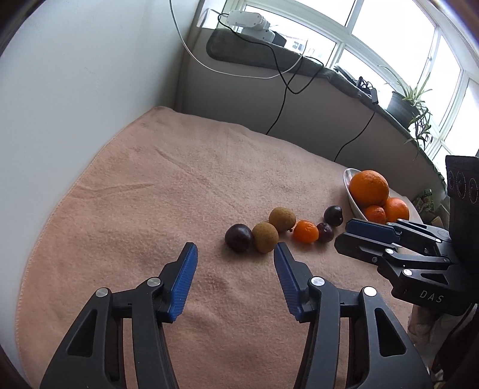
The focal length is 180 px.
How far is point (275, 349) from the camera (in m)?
0.102
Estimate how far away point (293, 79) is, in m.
0.367
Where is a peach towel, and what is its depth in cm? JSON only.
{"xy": [156, 191], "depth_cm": 17.5}
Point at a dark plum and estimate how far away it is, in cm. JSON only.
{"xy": [239, 238], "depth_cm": 14.9}
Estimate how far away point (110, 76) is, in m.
0.135
